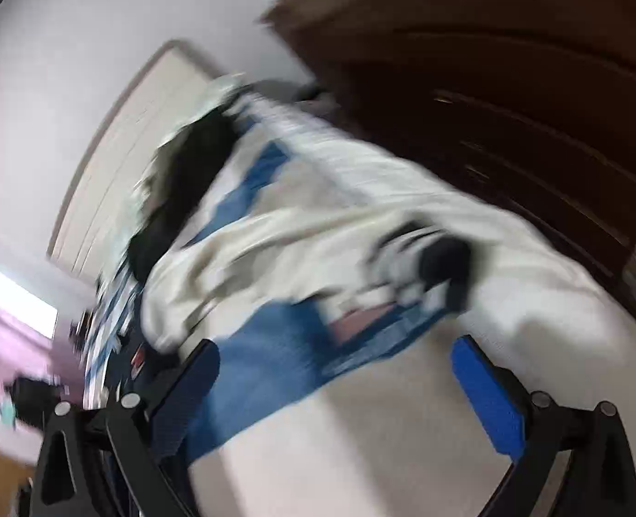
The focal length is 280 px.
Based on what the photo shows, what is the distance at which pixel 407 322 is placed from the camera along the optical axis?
0.529 ft

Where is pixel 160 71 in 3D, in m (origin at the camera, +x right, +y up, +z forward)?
(-0.940, 1.086, 1.190)

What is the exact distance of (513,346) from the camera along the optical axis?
119mm

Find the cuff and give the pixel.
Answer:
(408, 249)

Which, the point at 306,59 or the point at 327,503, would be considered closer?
the point at 327,503

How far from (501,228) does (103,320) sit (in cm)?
167.7

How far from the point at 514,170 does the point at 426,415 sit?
0.558 metres

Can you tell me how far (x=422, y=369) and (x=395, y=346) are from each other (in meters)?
0.024

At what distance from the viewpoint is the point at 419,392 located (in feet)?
0.417

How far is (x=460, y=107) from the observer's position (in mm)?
460

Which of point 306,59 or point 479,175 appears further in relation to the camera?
point 306,59

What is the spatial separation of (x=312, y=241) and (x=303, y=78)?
1.811 meters

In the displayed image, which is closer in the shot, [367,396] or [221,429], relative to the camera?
[367,396]

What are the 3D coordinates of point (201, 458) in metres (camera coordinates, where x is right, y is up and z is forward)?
(-0.123, -0.203, 0.218)

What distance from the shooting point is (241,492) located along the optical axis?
0.558 ft

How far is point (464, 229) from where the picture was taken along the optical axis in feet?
0.573

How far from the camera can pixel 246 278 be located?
282 mm

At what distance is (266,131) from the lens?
541 millimetres
